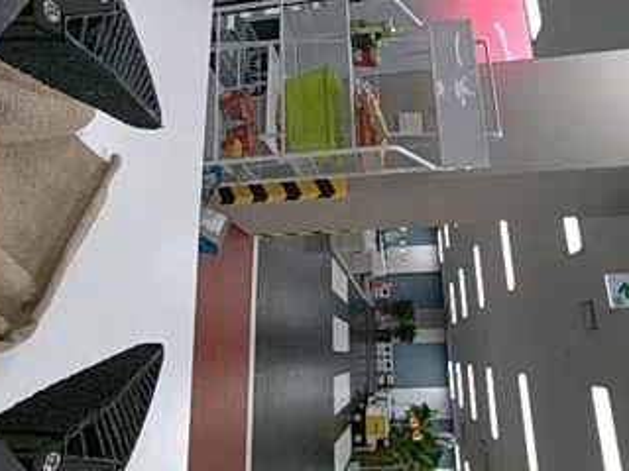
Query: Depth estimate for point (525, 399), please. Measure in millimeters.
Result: Close to 5661 millimeters.
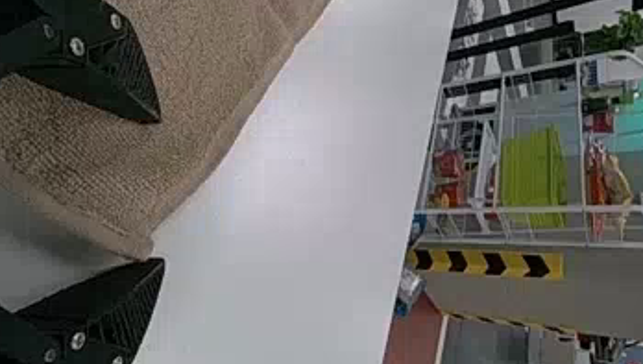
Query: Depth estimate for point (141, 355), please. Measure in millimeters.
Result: Close to 175 millimeters.
